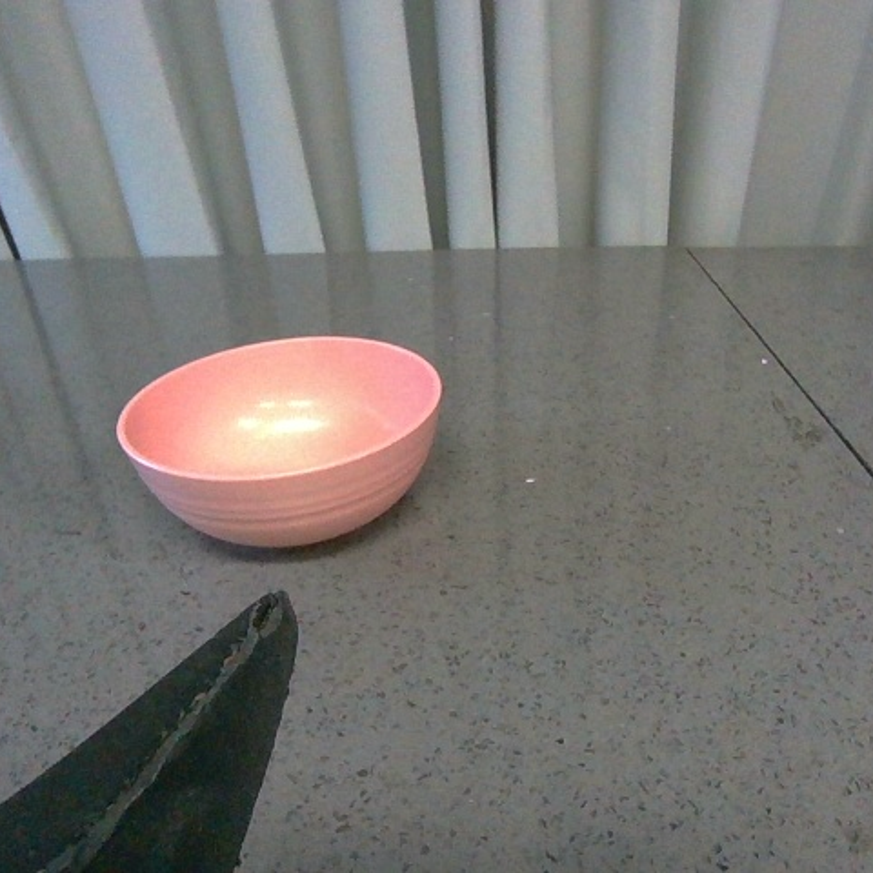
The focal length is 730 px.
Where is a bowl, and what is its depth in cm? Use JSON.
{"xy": [282, 441], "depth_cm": 37.3}
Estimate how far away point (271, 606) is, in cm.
9.5
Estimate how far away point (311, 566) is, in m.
0.30
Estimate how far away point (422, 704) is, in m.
0.24
